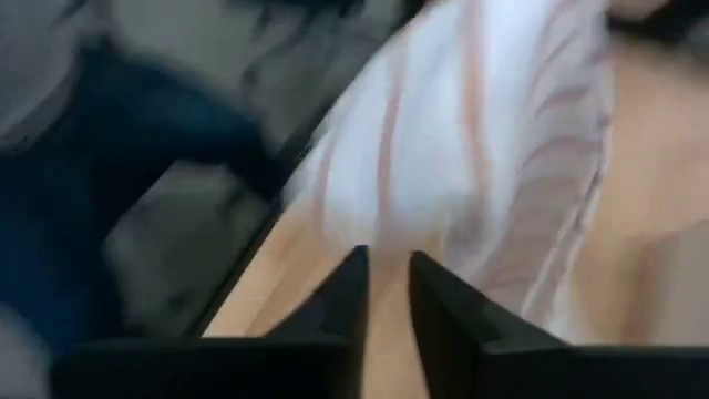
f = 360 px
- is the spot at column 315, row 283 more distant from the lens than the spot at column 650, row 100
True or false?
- false
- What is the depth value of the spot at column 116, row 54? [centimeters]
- It's about 74.9 centimeters away.
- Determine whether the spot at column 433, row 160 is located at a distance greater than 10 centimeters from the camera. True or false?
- true
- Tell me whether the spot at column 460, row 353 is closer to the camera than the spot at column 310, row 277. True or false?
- true
